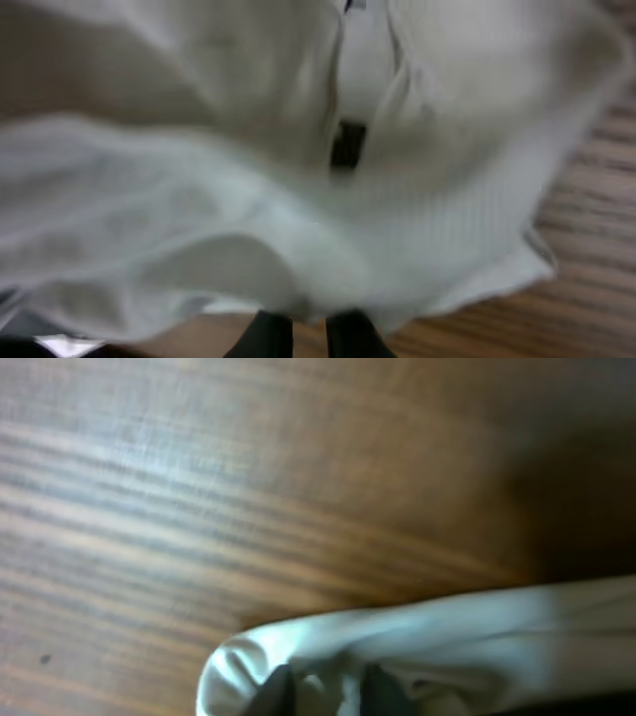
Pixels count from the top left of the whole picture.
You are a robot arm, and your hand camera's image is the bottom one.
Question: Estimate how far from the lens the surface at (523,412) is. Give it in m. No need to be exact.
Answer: 0.07m.

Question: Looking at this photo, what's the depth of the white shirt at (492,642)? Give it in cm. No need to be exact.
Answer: 9cm.

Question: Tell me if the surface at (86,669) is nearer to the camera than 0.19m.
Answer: Yes.

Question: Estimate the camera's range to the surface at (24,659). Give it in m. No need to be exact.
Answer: 0.13m.

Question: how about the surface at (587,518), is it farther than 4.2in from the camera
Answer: No.

